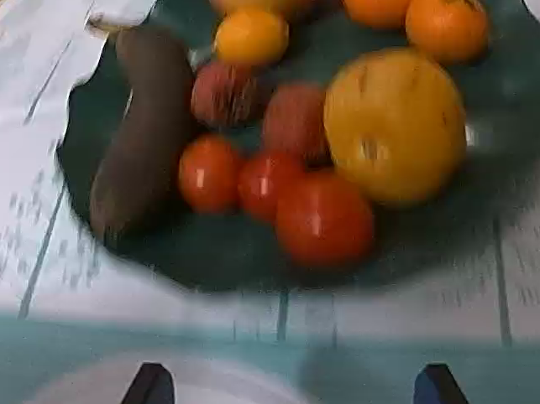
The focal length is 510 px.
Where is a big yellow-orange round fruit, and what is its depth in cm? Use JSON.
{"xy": [393, 126], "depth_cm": 16.4}
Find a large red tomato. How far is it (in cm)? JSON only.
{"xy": [322, 218], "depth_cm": 17.0}
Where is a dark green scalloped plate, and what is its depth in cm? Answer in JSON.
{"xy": [518, 81], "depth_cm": 20.2}
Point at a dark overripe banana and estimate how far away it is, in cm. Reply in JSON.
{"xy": [141, 129], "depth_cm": 21.1}
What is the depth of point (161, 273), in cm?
18.0
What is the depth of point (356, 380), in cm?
17.0
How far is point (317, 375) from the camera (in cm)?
17.4
